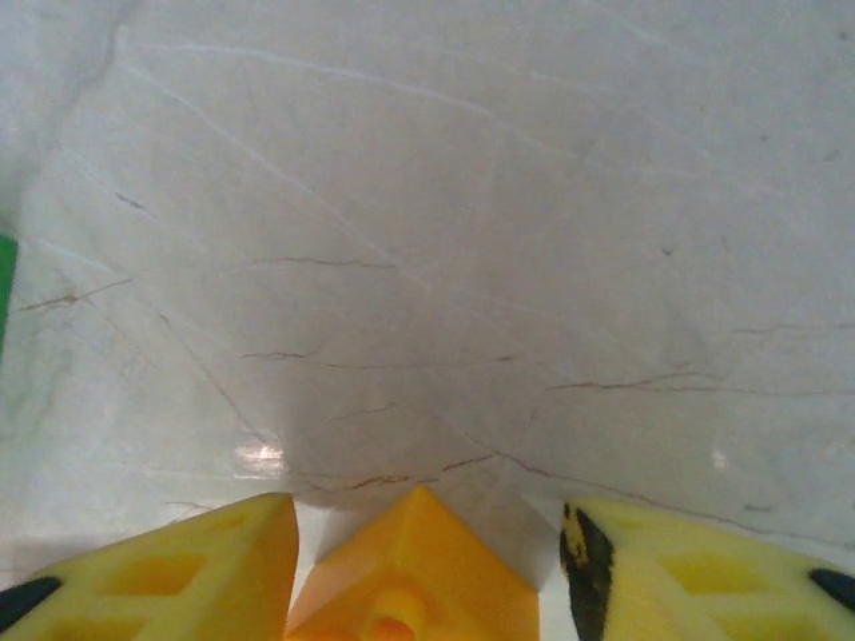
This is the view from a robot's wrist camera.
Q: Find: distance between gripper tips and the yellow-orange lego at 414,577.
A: ~1.5cm
